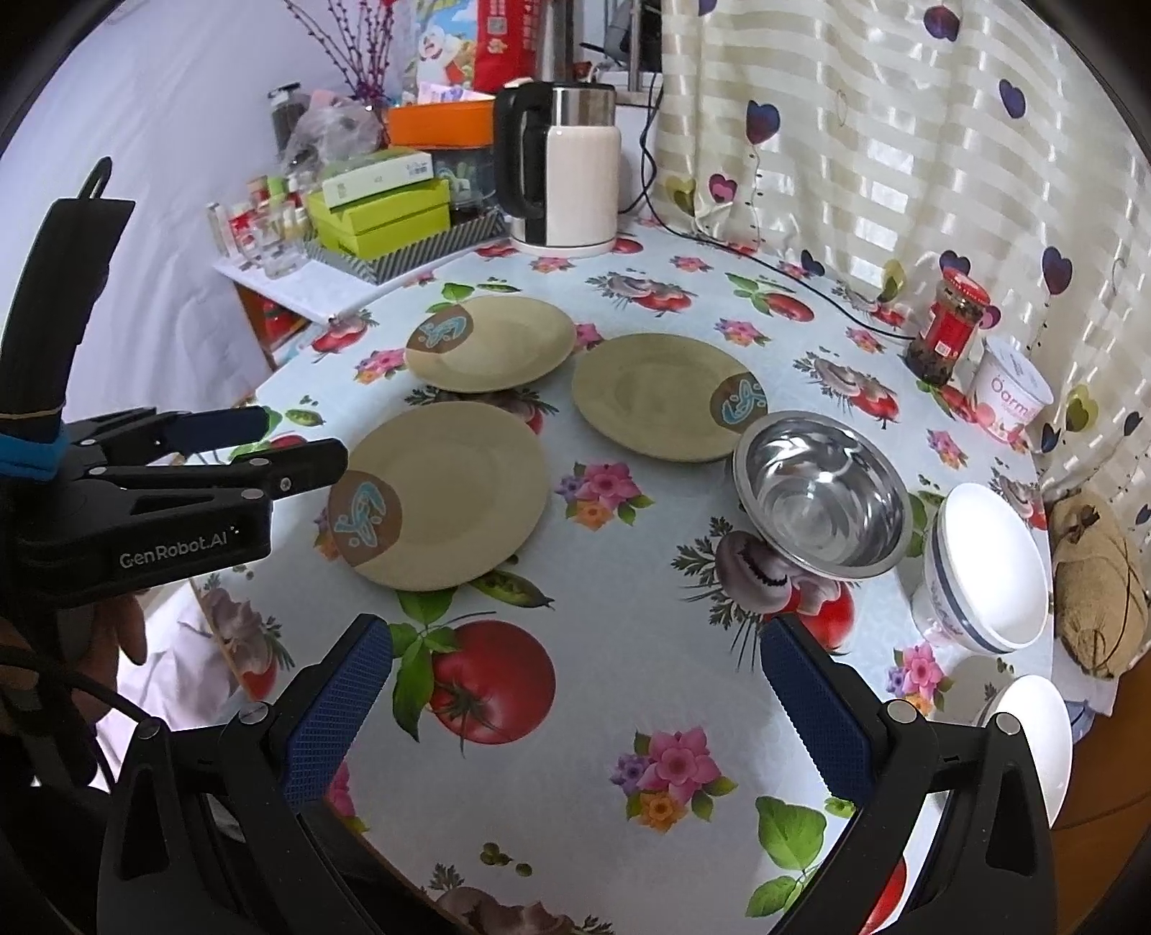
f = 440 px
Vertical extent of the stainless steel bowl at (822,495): 3.9 centimeters
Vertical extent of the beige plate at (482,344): 1.6 centimeters
